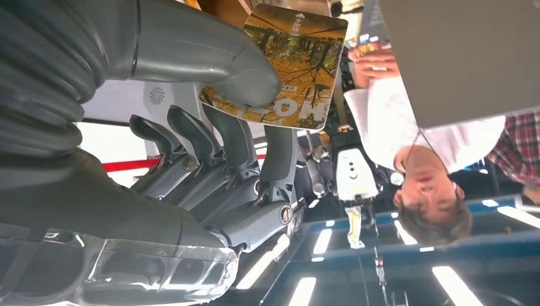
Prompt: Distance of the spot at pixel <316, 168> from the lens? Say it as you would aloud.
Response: Two hundred thirty-one centimetres.

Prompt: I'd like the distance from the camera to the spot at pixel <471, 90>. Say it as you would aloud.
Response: Twenty-eight centimetres.

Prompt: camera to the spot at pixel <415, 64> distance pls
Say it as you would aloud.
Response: Thirty-one centimetres.

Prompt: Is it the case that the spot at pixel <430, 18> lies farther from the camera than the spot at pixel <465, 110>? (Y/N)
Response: Y.

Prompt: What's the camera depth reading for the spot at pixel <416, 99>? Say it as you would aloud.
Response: Twenty-nine centimetres.

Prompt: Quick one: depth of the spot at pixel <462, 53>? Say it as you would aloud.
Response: Thirty centimetres.

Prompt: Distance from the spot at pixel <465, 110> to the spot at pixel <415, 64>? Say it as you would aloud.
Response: Eight centimetres.

